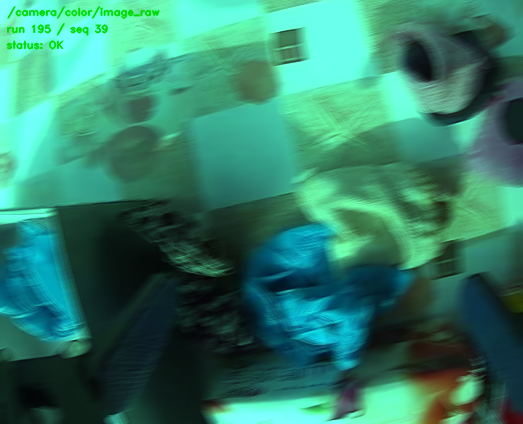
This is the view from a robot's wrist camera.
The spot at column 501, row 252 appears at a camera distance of 7.1 in.
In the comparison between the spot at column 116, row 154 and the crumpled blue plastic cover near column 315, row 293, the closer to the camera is the crumpled blue plastic cover near column 315, row 293.
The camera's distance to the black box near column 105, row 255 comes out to 6.2 in.
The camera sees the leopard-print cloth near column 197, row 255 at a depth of 6.2 in.
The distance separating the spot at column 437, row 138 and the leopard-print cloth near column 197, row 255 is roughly 6.2 in.
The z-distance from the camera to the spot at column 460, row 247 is 7.4 in.
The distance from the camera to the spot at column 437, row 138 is 7.3 in.
